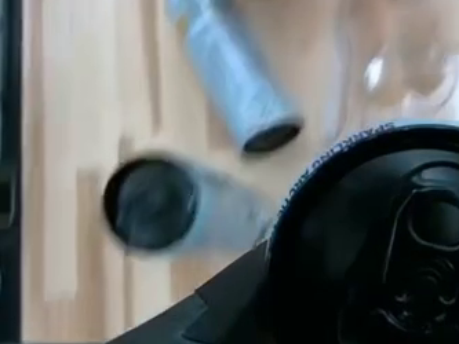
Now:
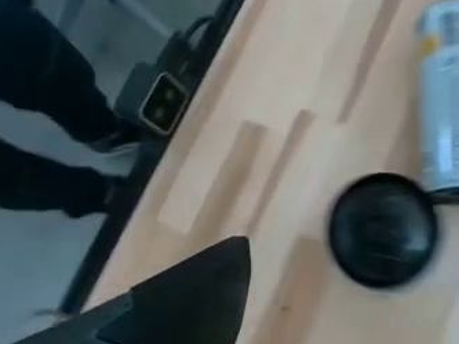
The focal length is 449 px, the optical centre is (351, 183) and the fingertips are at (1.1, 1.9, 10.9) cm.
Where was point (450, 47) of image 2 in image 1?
[199, 20]
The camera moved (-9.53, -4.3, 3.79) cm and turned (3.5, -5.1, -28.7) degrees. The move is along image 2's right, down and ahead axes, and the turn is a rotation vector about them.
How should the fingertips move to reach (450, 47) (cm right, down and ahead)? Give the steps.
In image 1: (199, 20)
Lens distortion: small
Without the rotation = (199, 20) rotated by (-3.5, 5.1, 28.7) degrees = (329, 11)
Parallax in x = 329 - 450 = -121 px
Pixels from centre = 329 - 351 = -22 px
Depth = (focal length * move right - pixels from centre * move ahead) / parallax = (449 * (-9.53) - (-22) * 3.79) / (-121) = (-4278.97 - (-83.38)) / (-121) = -4195.59 / (-121) = 34.7 cm
Right of the camera = (x - centre x) * depth / focal length = (450 - 351) * 34.7 / 449 = 7.7 cm
Down from the camera = (y - centre y) * depth / focal length = (47 - 183) * 34.7 / 449 = -10.5 cm
From the fingertips = (right, down, depth) - fingertips = (7.7, -10.5, 34.7) - (1.1, 1.9, 10.9) = (6.6, -12.4, 23.8) cm
Between the fingers? no
